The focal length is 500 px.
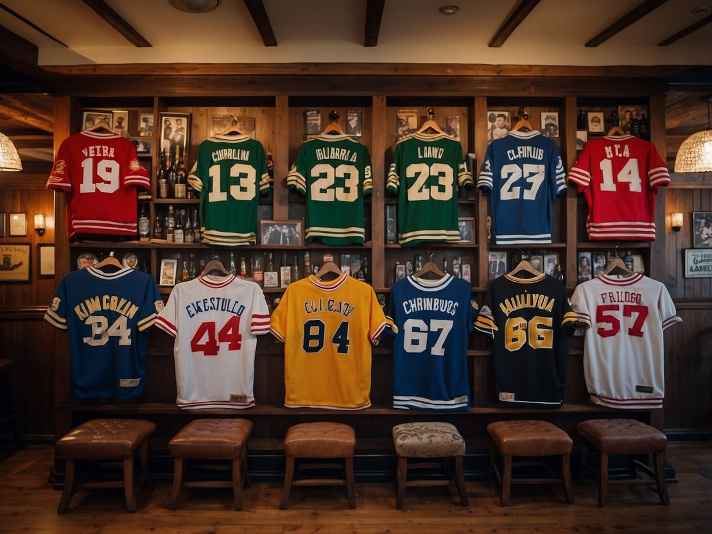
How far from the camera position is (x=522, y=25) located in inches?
136

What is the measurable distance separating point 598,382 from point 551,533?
1.17 metres

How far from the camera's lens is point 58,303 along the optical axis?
3.52 metres

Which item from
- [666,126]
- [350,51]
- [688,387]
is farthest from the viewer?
[666,126]

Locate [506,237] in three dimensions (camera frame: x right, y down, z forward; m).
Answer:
(1.11, -0.22, 3.70)

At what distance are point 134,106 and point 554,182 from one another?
3285 millimetres

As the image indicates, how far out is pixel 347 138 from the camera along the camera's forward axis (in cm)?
371

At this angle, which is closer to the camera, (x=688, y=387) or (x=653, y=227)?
(x=653, y=227)

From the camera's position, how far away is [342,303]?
3569 mm

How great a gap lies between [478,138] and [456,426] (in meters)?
2.20

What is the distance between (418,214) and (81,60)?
2.74 m

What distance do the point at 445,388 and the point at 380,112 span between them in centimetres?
208

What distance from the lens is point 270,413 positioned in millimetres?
3561

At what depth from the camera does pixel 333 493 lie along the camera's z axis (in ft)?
11.3

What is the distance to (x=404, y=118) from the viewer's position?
3925mm

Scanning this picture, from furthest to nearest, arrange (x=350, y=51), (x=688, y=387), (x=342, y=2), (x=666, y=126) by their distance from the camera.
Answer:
1. (x=666, y=126)
2. (x=688, y=387)
3. (x=350, y=51)
4. (x=342, y=2)

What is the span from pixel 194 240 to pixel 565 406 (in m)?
3.03

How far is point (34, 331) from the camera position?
471cm

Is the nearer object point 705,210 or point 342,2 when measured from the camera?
point 342,2

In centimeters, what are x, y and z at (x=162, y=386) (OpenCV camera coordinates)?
(-147, 91, 378)

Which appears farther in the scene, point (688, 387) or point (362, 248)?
point (688, 387)

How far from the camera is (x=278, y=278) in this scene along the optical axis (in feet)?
12.5

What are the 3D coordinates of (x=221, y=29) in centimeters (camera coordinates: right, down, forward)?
(-93, -164, 343)
